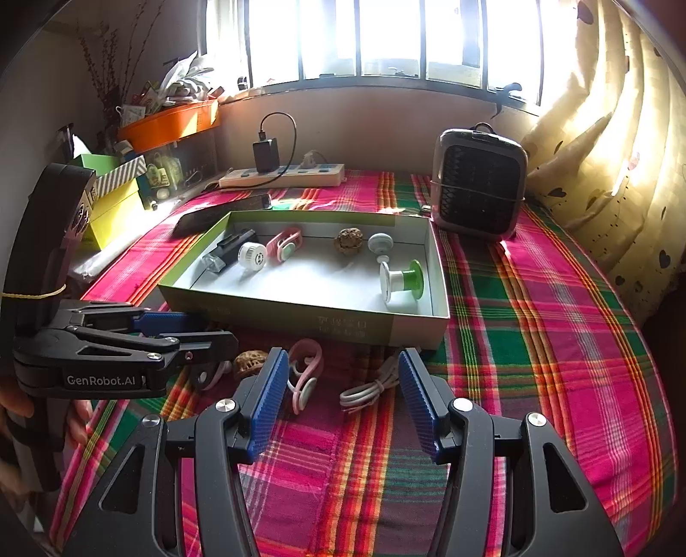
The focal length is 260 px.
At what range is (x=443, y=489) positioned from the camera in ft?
0.353

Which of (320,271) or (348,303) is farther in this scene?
(320,271)

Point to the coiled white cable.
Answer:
(365, 390)

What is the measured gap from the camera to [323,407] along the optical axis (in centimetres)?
15.4

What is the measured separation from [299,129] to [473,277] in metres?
0.523

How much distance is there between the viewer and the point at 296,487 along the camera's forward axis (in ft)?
0.375

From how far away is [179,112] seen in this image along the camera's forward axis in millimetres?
392

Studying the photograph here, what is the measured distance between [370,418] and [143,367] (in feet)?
0.418

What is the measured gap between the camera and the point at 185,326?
0.597ft

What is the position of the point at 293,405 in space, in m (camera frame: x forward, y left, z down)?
(0.143, 0.028, 0.069)

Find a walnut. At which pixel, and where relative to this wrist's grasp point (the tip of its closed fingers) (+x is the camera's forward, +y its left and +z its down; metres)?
(251, 360), offset (0.029, 0.058, 0.010)

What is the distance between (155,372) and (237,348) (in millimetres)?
71

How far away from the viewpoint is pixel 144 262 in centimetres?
29.7

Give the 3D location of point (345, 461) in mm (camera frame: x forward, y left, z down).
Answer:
(127, -3, 99)

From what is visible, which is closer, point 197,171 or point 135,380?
point 135,380

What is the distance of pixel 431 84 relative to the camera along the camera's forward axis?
40.8cm

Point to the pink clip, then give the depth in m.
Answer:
[305,377], 0.152 m

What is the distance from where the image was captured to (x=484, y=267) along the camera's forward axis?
0.258 metres

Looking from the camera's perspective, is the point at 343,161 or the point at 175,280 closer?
the point at 175,280

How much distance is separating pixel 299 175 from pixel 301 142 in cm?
18.0
